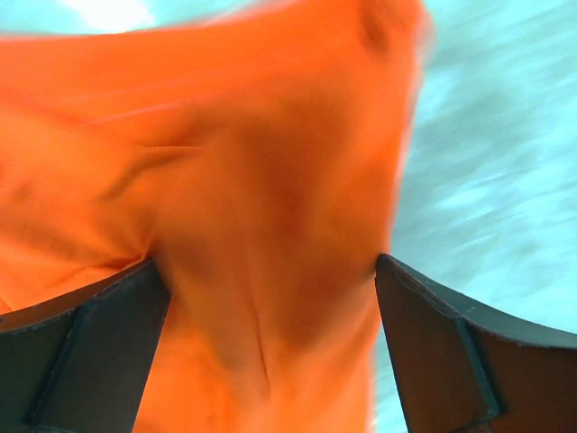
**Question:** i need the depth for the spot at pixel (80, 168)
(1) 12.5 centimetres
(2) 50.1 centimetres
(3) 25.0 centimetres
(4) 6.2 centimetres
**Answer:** 1

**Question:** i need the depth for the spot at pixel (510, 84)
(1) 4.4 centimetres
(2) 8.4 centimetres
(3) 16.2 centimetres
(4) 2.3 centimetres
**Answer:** 3

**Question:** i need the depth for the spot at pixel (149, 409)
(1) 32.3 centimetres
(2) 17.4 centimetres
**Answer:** 2

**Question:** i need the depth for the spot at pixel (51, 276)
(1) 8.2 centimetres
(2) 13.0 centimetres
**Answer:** 2

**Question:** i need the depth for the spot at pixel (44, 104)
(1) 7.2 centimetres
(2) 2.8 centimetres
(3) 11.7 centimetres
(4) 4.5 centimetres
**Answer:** 3

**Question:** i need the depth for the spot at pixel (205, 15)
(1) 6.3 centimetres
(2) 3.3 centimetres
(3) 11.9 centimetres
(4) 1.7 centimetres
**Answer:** 3

